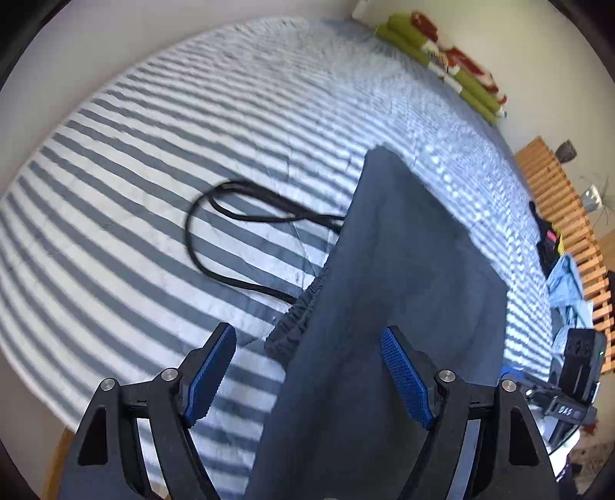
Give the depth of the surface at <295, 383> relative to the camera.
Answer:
12.5 cm
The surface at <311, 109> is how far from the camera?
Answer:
24.5 cm
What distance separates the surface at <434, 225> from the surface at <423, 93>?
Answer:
54.8 cm
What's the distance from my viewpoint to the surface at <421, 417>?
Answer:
6.0 cm
